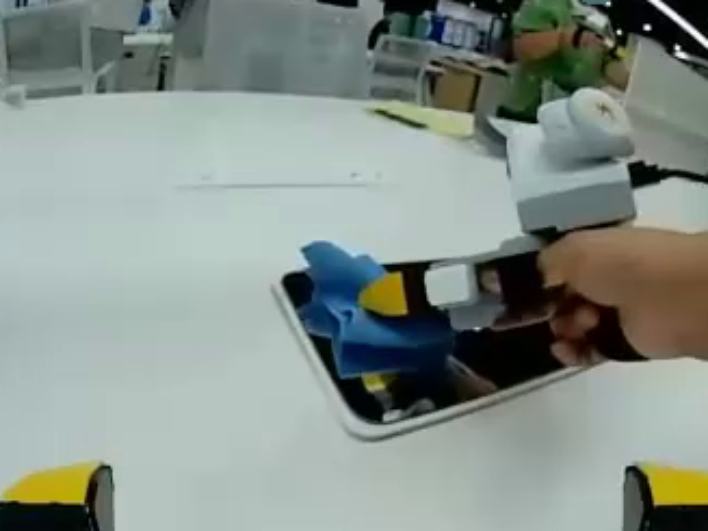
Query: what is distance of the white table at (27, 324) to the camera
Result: approximately 10.1 inches
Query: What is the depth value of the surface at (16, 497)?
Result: approximately 2.8 inches
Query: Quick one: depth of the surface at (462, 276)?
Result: approximately 9.6 inches
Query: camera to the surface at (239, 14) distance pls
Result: approximately 39.0 inches
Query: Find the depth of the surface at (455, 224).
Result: approximately 20.5 inches
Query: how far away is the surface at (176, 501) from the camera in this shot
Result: approximately 7.2 inches
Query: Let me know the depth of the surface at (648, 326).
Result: approximately 7.4 inches
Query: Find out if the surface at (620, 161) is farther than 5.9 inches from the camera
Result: yes
